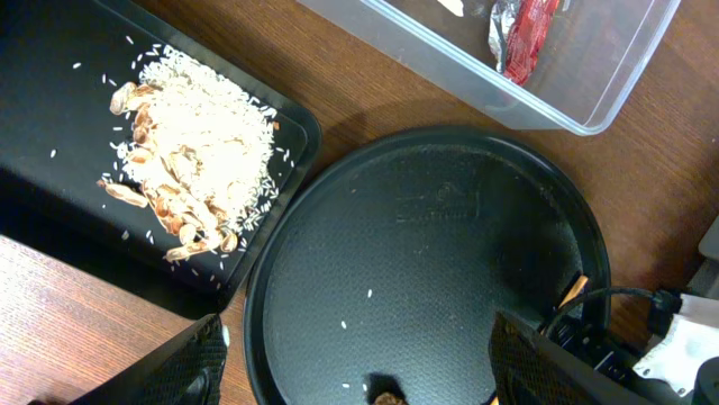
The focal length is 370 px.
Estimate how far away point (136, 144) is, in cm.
29.3
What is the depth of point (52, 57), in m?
0.28
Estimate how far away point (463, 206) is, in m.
0.35
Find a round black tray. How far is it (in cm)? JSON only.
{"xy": [443, 223], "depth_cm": 34.8}
